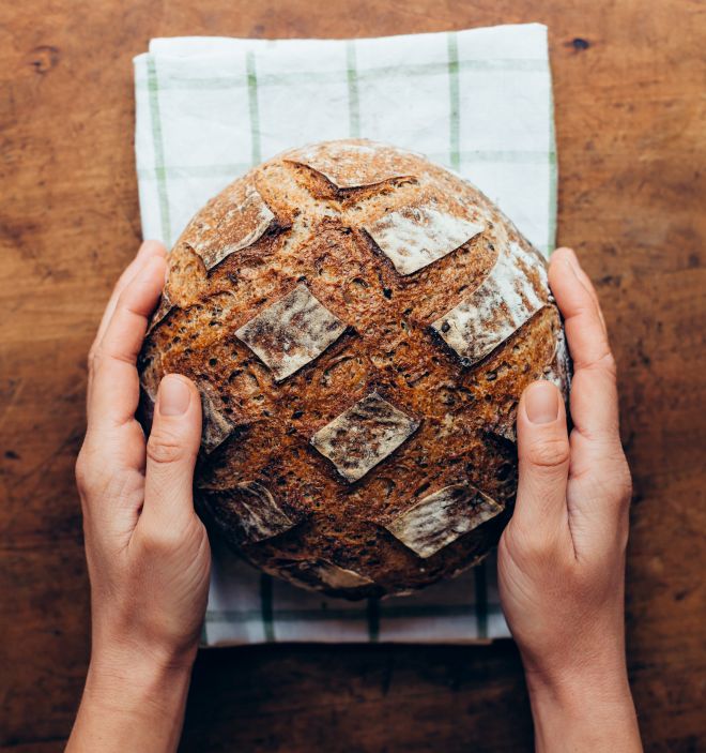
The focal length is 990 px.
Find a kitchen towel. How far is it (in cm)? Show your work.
Location: (344, 101)
Edges: (344, 641), (349, 41)
Size in pixels = √((349 - 344)² + (641 - 41)²) = 600 px
Real size ≈ 28.0 cm
Distance = focal length × real size / size in pixels = 990 × 28.0 / 600 = 46.2 cm
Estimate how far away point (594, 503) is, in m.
0.401
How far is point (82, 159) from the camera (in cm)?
47.3
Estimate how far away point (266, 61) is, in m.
0.462
